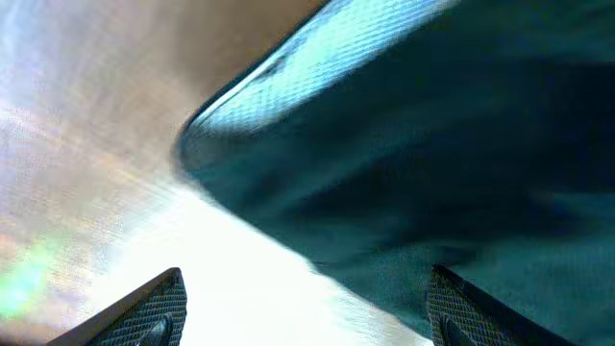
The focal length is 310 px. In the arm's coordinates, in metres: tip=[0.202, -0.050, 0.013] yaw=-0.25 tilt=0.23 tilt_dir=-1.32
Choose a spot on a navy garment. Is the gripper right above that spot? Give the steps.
Navy garment: pixel (438, 163)
Where the gripper would land: (298, 218)
Error right in the image: about 0.048 m
Error up in the image: about 0.024 m
Image right, in the arm's axes = (cos(yaw), sin(yaw)) = (cos(-0.25), sin(-0.25)) = (0.969, -0.247)
Image up, in the arm's axes = (-sin(yaw), cos(yaw)) = (0.247, 0.969)
Move = error right * image right + error up * image up = 0.048 * (0.969, -0.247) + 0.024 * (0.247, 0.969) = (0.052, 0.011) m
Target = tip + move = (0.202, -0.050) + (0.052, 0.011) = (0.254, -0.039) m
Distance to move = sqrt(0.052^2 + 0.011^2) = 0.053 m
Lined up (within 0.02 m)? 0.053 >= 0.02, so no
